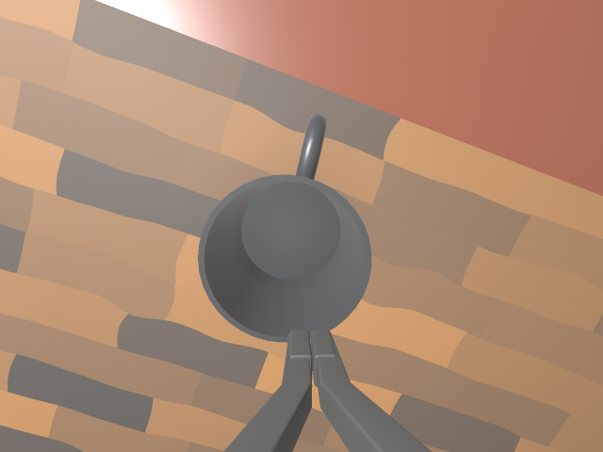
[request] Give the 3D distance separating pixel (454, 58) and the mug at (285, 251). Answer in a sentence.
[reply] The Euclidean distance from pixel (454, 58) to the mug at (285, 251) measures 7.4 inches.
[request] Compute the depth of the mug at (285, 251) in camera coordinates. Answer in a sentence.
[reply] Relative to the camera, the mug at (285, 251) sits at a depth of 8.4 inches.
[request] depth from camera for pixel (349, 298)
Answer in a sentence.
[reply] Pixel (349, 298) has a depth from the camera of 5.5 inches.
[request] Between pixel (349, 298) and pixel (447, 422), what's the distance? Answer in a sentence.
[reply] The vector from pixel (349, 298) to pixel (447, 422) has a length of 8.0 inches.
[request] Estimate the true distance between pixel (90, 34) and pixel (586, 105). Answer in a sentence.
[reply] Pixel (90, 34) and pixel (586, 105) are 14.3 inches apart.
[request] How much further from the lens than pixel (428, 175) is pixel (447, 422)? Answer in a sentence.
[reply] The distance from the camera to pixel (447, 422) exceeds that to pixel (428, 175) by 1.4 inches.
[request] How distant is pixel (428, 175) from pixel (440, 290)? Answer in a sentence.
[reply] As the crow flies, pixel (440, 290) to pixel (428, 175) is 3.7 inches.
